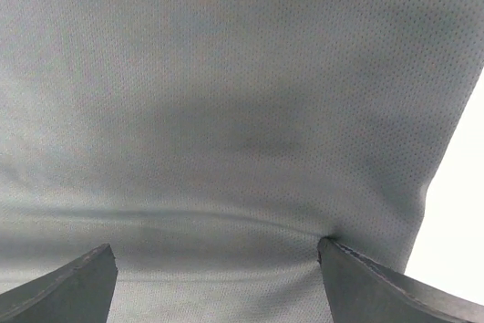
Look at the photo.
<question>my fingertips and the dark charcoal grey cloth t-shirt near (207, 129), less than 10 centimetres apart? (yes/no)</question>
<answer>Yes.</answer>
